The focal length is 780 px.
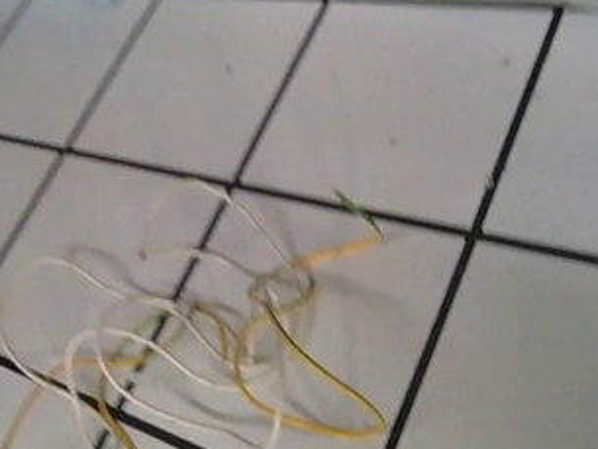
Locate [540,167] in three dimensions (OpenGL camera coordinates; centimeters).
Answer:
(8.0, 1.9, -26.7)

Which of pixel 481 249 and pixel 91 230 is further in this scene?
pixel 91 230

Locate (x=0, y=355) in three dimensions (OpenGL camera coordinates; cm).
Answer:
(-12.4, -5.5, -31.2)

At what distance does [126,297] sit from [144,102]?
0.103 m

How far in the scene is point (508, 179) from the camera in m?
0.269

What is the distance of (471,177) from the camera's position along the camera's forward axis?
27.5 centimetres

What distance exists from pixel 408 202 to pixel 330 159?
3.9cm

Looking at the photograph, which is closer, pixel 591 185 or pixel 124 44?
pixel 591 185

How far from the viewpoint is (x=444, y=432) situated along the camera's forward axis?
0.765 ft

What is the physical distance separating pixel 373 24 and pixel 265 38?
0.051 meters

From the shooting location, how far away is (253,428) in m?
0.255

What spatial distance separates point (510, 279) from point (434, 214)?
0.036m

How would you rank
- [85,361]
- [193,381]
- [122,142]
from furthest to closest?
[122,142] > [85,361] > [193,381]

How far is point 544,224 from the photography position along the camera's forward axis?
0.256 m

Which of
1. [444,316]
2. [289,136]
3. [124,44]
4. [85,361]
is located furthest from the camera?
[124,44]

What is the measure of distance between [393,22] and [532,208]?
109mm

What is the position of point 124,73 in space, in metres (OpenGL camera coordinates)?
(-0.086, 0.074, -0.374)

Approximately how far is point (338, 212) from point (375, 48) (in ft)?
0.255

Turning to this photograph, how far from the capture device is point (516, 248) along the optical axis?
0.255 meters

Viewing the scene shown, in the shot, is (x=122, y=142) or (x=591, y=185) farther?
(x=122, y=142)

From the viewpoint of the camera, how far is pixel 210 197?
31.3 centimetres

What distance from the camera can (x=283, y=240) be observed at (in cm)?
29.0

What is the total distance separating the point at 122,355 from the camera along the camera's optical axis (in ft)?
0.948
